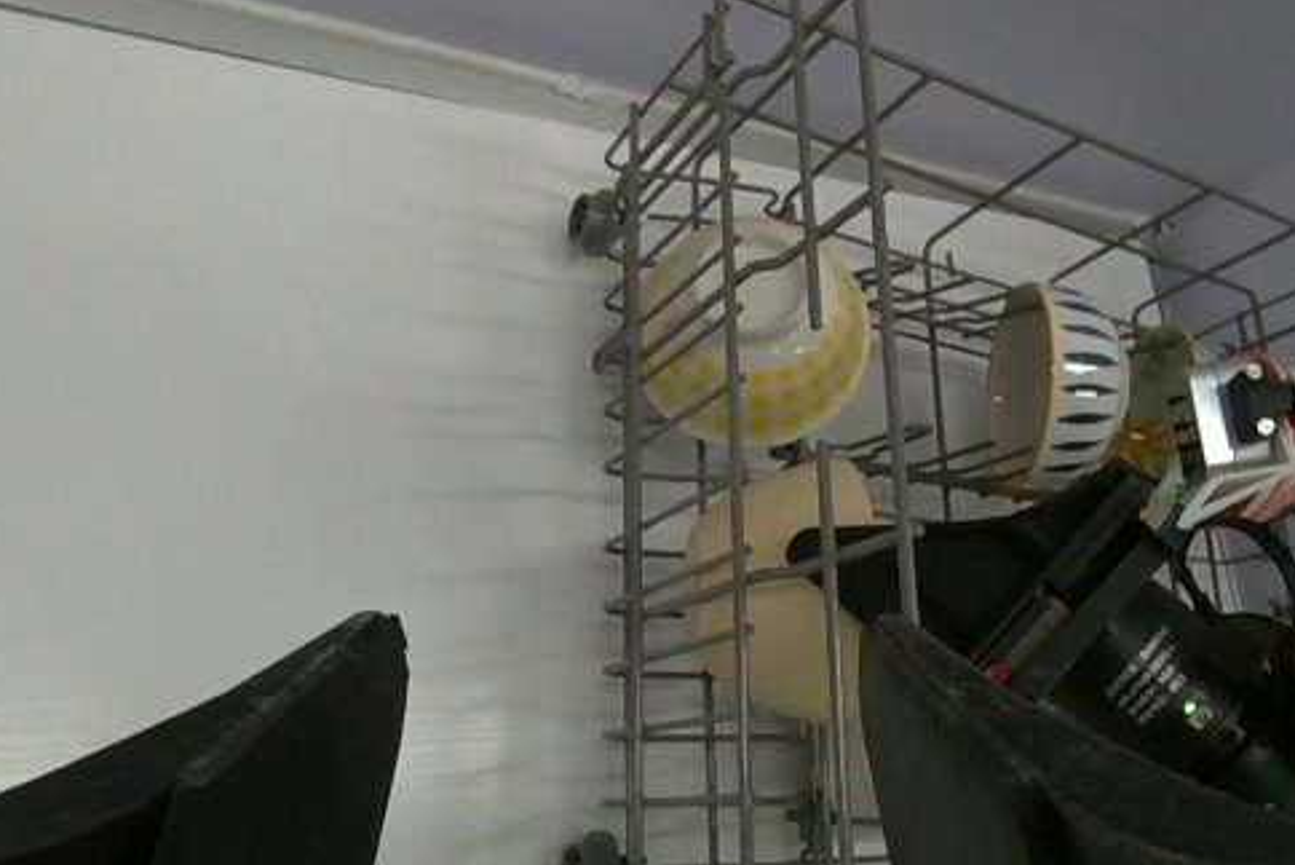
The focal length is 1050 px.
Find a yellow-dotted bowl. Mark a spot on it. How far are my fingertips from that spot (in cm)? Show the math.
Where the fingertips would meet: at (635, 632), depth: about 14.9 cm
Yellow-dotted bowl: at (804, 370), depth: about 46.2 cm
Ahead = object depth - fingertip depth = 46.2 - 14.9 = 31.3 cm
Right of the fingertips: about 6.2 cm
Down from the fingertips: about -8.1 cm
Straight-line distance = sqrt(ahead^2 + right^2 + down^2) = sqrt(31.3^2 + 6.2^2 + (-8.1)^2) = 32.9 cm
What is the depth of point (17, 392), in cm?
41.7
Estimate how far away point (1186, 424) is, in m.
0.35
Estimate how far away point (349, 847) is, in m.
0.12
